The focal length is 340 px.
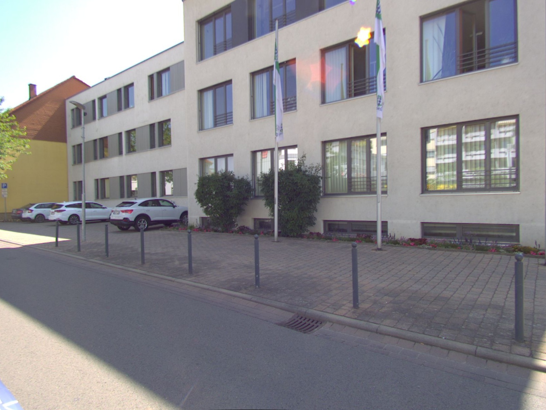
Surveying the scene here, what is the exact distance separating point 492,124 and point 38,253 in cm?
1400

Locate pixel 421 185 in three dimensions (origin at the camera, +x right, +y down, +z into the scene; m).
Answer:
(4.44, -0.58, 10.50)

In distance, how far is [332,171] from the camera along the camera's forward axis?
13149 mm

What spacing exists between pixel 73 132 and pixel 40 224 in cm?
1032

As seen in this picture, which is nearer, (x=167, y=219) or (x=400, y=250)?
(x=400, y=250)

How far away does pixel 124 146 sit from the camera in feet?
82.6

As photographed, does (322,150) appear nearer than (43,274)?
No

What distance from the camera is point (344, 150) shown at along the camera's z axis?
41.0ft

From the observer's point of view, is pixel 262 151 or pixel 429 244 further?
pixel 262 151

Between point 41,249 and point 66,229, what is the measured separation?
31.6ft

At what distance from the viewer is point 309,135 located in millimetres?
12729

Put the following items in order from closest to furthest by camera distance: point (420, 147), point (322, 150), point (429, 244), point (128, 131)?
point (429, 244) → point (420, 147) → point (322, 150) → point (128, 131)

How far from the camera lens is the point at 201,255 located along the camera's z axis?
9.25m

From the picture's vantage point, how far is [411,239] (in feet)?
35.0

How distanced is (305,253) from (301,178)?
9.35 ft

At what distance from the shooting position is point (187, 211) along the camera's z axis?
59.3ft

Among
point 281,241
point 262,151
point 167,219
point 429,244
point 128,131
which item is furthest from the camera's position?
point 128,131

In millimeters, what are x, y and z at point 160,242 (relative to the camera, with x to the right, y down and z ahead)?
(-4035, 1321, 12041)

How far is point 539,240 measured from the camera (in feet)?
29.3

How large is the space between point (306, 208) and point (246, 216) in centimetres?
381

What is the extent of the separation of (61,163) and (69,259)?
26402mm

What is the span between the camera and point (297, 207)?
11295 mm

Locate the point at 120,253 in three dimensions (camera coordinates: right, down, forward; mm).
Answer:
(-4556, 1398, 9905)
